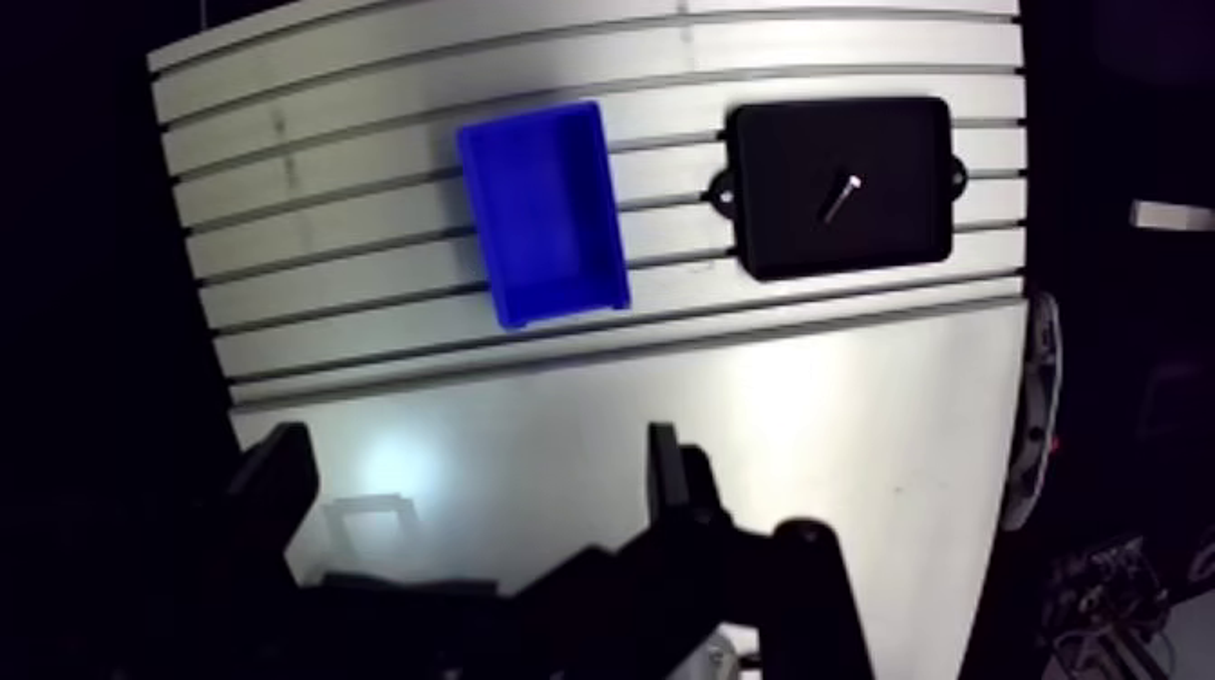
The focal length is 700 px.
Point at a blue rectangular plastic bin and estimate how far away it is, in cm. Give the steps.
Pixel: (534, 154)
Edge pixels: (526, 114), (564, 313)
Span in pixels = √((564 - 526)² + (313 - 114)²) = 203 px
True span ≈ 16.5 cm
Depth = focal length × true span / span in pixels = 700 × 16.5 / 203 = 56.9 cm
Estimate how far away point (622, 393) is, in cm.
61.5
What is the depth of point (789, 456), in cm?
64.9
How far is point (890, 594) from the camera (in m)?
0.726
